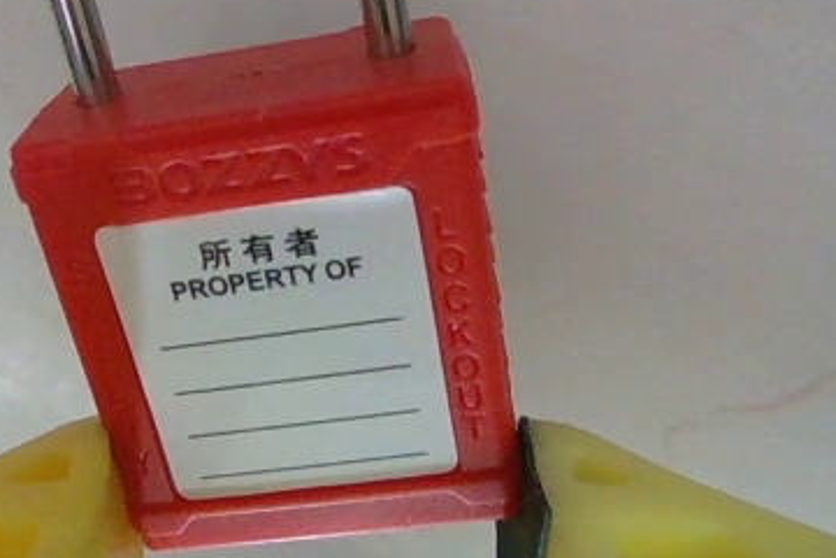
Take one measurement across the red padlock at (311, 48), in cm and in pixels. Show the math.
Real span ≈ 3.3 cm
Edge pixels: (72, 78), (450, 32)
Span in pixels = √((450 - 72)² + (78 - 32)²) = 381 px
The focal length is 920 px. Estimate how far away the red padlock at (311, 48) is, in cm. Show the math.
Distance from the camera = focal length × real span / span in pixels = 920 × 3.3 / 381 = 8.0 cm
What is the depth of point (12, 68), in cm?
12.8
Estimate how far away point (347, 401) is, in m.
0.081
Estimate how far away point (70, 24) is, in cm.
7.8
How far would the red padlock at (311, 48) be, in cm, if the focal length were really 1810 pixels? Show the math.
Distance from the camera = focal length × real span / span in pixels = 1810 × 3.3 / 381 = 15.7 cm
